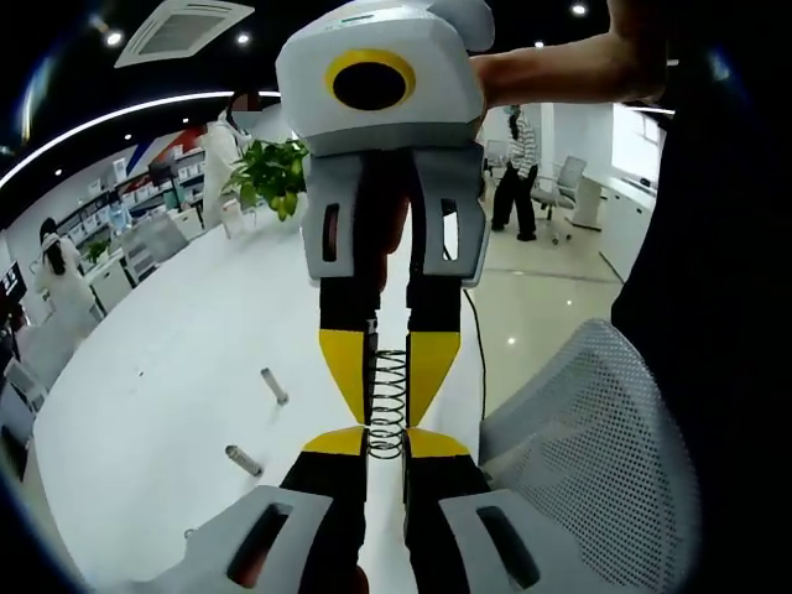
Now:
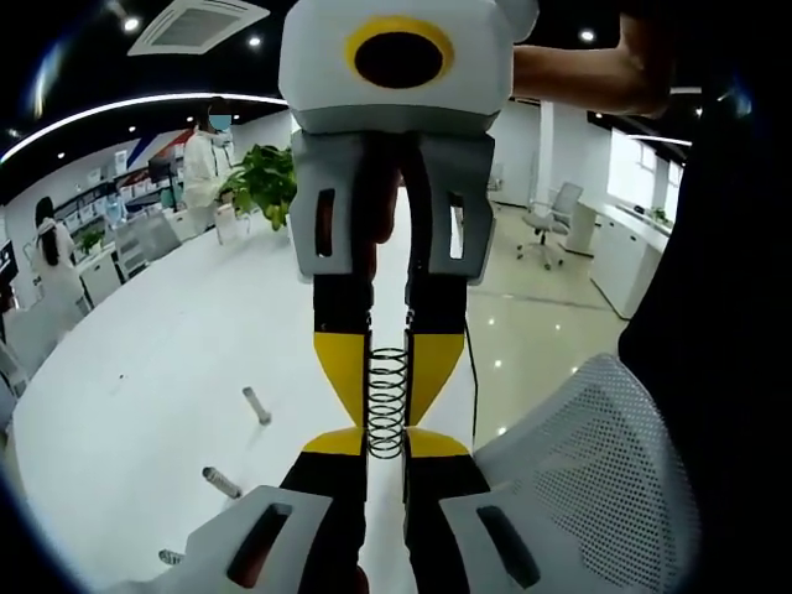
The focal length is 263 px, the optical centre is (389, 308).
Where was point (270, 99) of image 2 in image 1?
[266, 92]
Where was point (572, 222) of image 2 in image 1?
[577, 196]
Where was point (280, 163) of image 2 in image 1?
[281, 156]
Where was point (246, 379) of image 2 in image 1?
[263, 360]
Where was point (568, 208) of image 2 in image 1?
[573, 182]
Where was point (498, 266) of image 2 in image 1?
[506, 242]
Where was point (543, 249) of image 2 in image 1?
[551, 224]
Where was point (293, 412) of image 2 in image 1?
[309, 390]
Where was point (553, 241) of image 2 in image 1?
[560, 216]
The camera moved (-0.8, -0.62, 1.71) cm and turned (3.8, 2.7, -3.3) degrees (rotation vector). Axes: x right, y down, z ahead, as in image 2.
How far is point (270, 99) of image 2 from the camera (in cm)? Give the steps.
Same point in image 1: (266, 92)
Lens distortion: too large to triangulate
Depth: about 374.1 cm
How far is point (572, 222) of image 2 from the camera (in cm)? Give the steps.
Same point in image 1: (577, 196)
Lens distortion: too large to triangulate
Depth: about 256.5 cm
